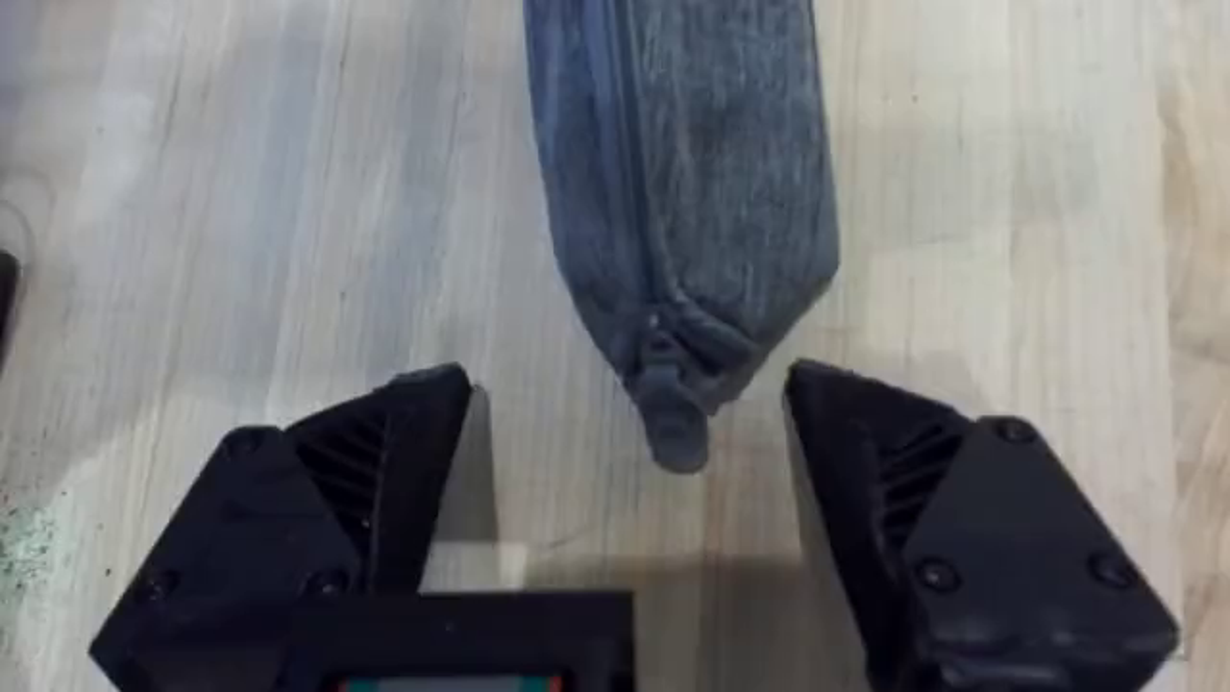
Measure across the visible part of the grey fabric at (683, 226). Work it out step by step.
Actual size ≈ 7.8 cm
Opposite edges: (554, 241), (834, 209)
Size in the image = √((834 − 554)² + (241 − 209)²) = 282 px
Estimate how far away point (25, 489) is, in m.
0.23
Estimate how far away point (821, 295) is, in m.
0.22
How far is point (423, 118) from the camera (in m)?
0.24
